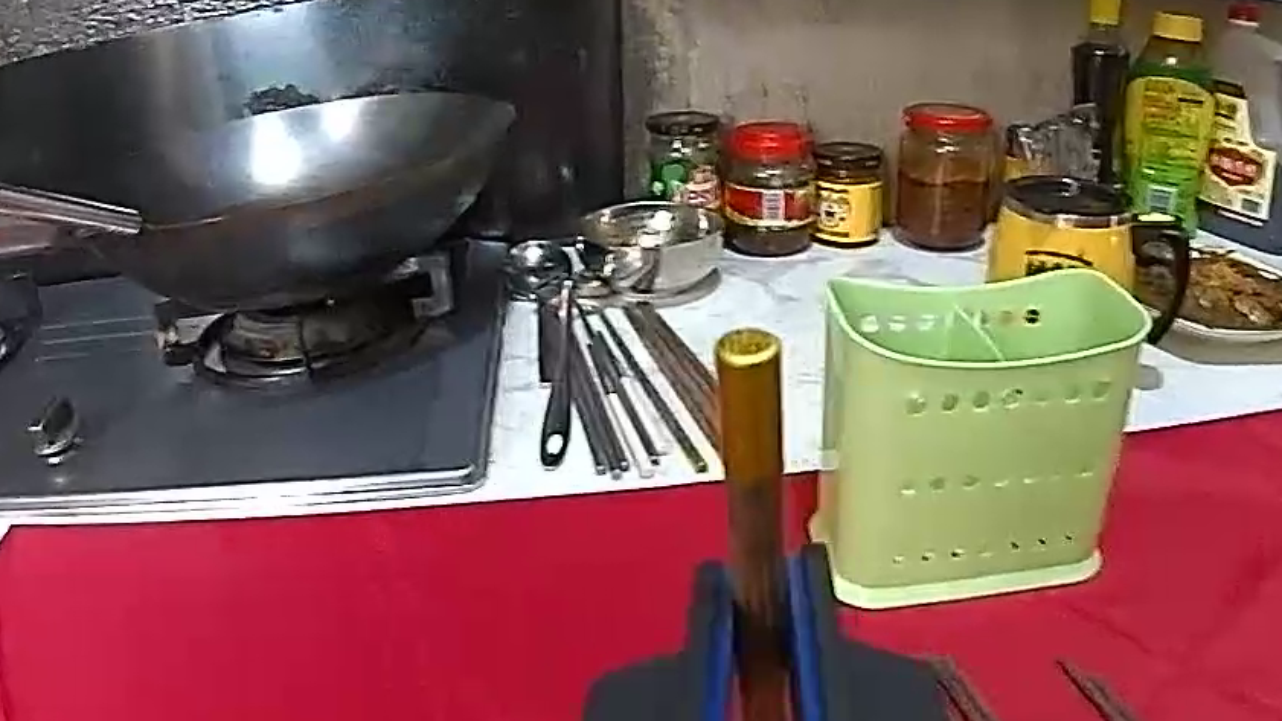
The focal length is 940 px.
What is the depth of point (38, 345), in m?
0.664
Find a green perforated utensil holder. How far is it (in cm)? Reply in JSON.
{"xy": [976, 406], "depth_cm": 38.8}
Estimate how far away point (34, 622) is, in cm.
37.2
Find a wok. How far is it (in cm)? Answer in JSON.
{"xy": [307, 214], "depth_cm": 50.3}
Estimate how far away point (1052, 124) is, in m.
0.869
